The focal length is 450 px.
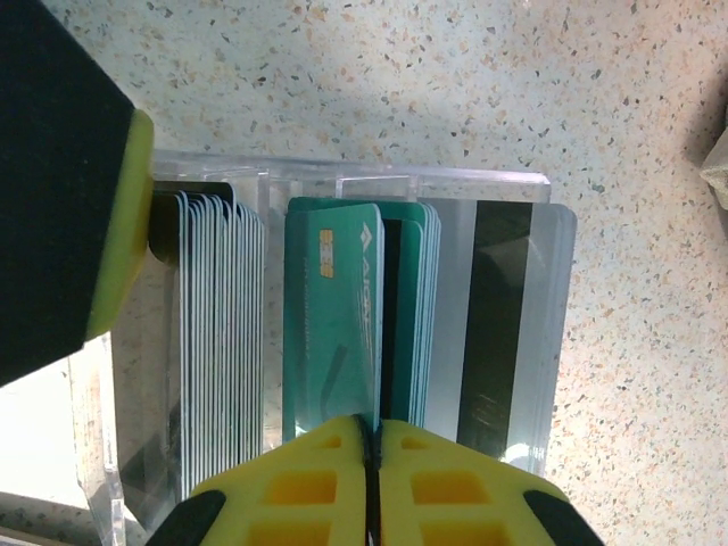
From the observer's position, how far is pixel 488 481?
0.07m

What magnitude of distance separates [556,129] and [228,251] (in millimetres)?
149

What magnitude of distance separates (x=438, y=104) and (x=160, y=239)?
0.371ft

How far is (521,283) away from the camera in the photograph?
4.19 inches

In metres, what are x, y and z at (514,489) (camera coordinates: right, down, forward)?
(0.021, 0.030, 0.062)

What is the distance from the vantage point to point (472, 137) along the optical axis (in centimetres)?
16.9

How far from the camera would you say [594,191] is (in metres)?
0.19

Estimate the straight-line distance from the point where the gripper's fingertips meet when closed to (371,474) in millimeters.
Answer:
22

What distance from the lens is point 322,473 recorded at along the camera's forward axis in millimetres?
69

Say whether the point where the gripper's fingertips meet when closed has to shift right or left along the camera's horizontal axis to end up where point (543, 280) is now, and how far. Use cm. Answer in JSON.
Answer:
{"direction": "right", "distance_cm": 4.1}

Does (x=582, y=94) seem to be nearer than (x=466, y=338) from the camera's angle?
No

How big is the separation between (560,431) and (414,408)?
0.15 m

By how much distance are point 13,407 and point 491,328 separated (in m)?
0.14

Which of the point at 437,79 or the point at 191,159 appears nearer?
the point at 191,159

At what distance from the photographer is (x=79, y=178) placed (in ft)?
0.19

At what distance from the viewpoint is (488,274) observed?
0.352 ft

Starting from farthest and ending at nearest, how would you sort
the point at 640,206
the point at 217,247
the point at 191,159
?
the point at 640,206
the point at 191,159
the point at 217,247

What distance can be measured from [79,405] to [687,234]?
0.27 m

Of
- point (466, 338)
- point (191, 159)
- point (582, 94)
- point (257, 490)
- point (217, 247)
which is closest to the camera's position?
point (257, 490)

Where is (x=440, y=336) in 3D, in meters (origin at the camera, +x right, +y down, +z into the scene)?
(0.019, 0.014, 0.110)

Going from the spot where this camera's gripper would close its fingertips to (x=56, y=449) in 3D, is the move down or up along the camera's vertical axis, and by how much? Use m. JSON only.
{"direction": "down", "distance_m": 0.019}

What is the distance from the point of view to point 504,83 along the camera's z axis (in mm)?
169

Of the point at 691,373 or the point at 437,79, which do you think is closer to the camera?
the point at 437,79

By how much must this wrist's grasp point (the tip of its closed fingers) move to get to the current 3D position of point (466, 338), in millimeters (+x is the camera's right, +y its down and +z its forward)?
(24, -19, 18)

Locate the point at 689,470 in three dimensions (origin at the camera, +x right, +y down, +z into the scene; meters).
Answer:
(0.188, 0.112, 0.255)

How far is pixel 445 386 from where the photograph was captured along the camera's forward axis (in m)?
0.11

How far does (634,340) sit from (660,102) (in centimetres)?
11.2
